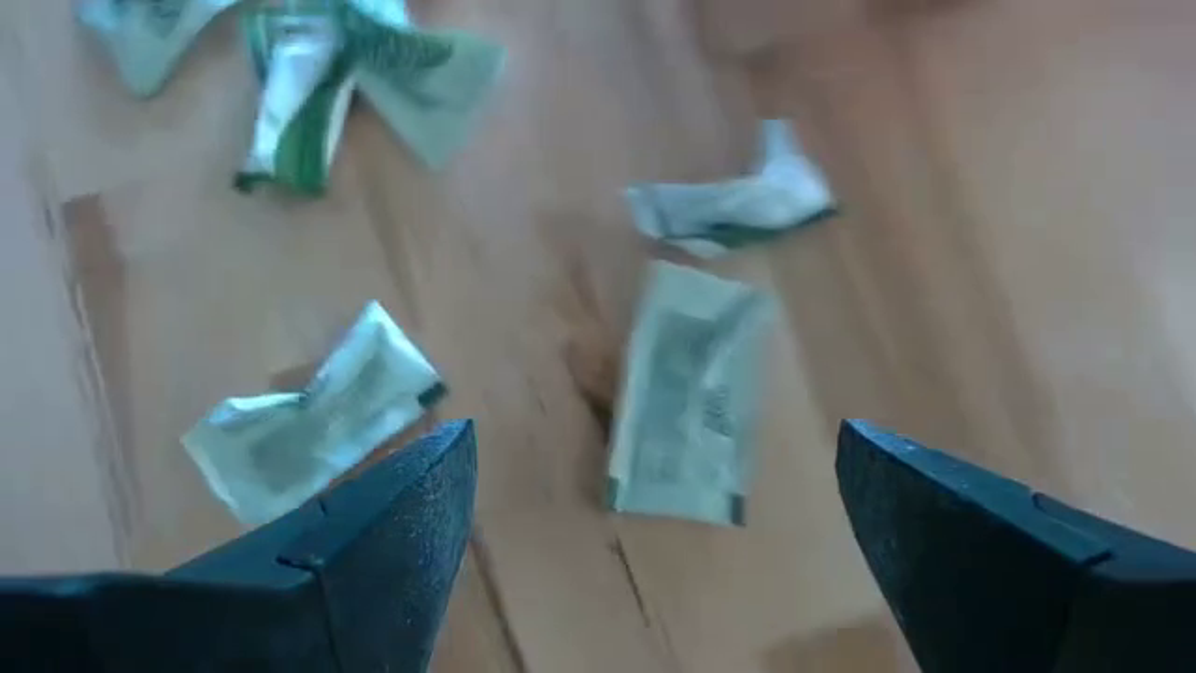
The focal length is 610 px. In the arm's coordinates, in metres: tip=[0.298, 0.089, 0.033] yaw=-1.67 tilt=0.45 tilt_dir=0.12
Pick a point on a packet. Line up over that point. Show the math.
Packet: at (683, 455)
Going straight down, the gripper lands at: (663, 427)
Offset right in the image ~ 0.005 m
Offset up in the image ~ -0.007 m
Image right, in the arm's axes = (cos(yaw), sin(yaw)) = (cos(-1.67), sin(-1.67)) = (-0.099, -0.995)
Image up, in the arm's axes = (-sin(yaw), cos(yaw)) = (0.995, -0.099)
Move = offset right * image right + offset up * image up = 0.005 * (-0.099, -0.995) + (-0.007) * (0.995, -0.099) = (-0.007, -0.004) m
New position = tip + move = (0.298, 0.089) + (-0.007, -0.004) = (0.291, 0.085) m
Distance to move = sqrt((-0.007)**2 + (-0.004)**2) = 0.008 m
Already lined up (within 0.02 m)? 0.008 < 0.02, so yes
